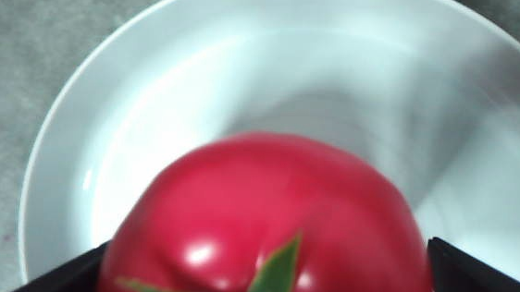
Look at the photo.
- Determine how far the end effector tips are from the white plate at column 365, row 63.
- approx. 6.4 centimeters
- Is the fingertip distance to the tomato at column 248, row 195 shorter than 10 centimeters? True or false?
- true
